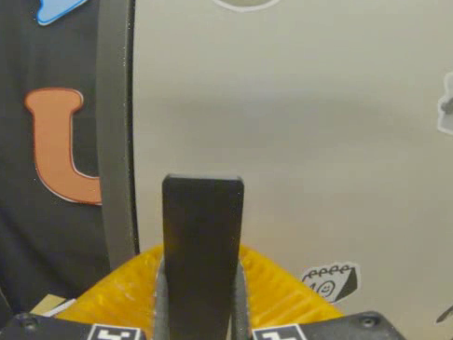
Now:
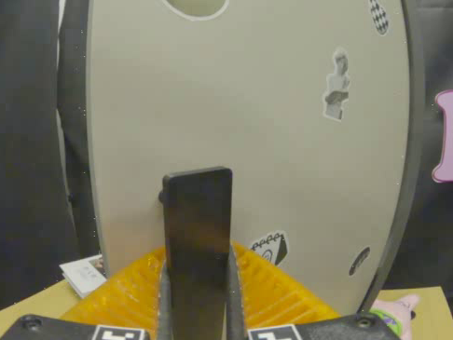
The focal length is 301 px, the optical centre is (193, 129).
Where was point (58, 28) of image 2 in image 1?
out of view
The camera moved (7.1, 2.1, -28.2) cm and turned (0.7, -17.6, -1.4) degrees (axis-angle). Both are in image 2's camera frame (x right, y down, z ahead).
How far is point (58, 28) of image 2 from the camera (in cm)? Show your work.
Same point in image 1: out of view, so can't triangulate
Depth ≈ 102.2 cm
